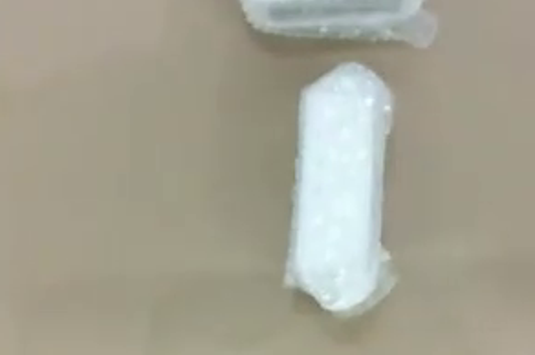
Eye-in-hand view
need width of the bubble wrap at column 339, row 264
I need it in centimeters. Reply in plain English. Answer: 5.7 centimeters, roughly.
